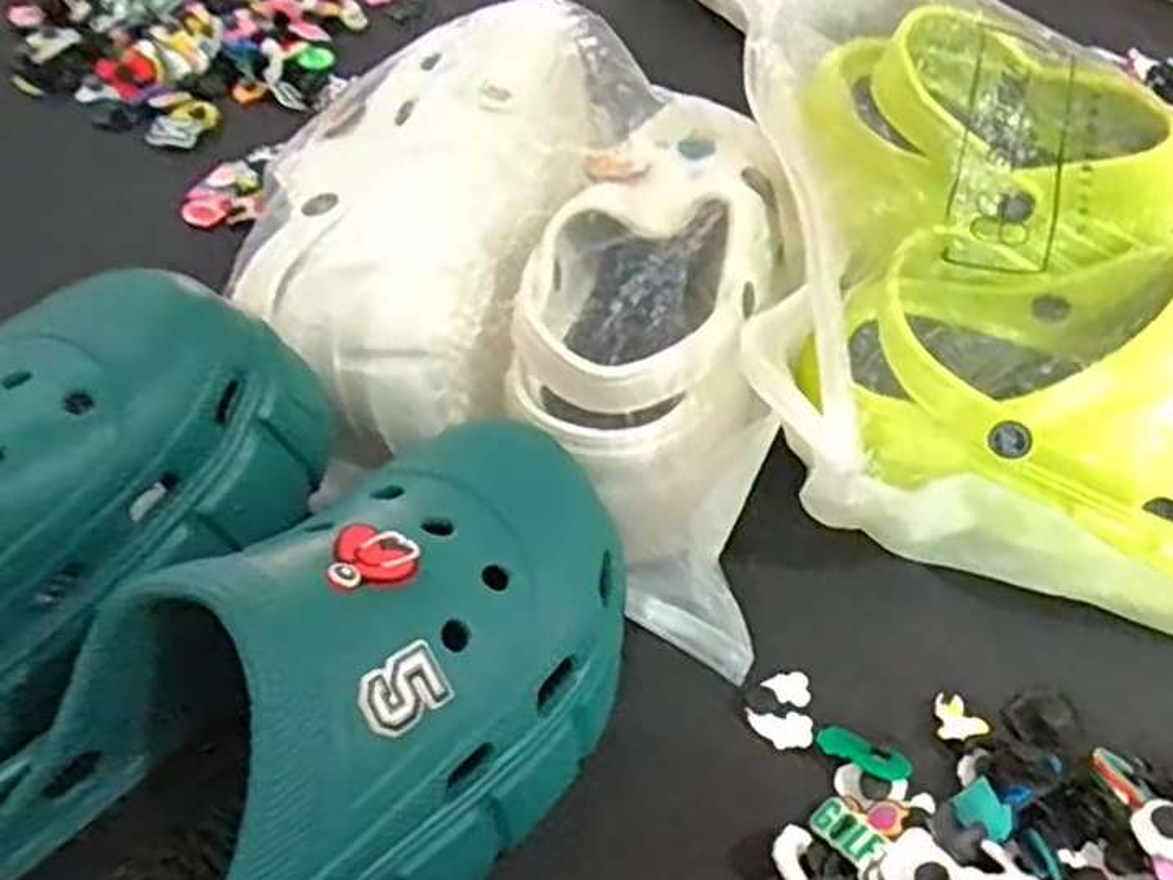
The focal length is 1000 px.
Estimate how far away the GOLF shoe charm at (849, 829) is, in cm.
34.2
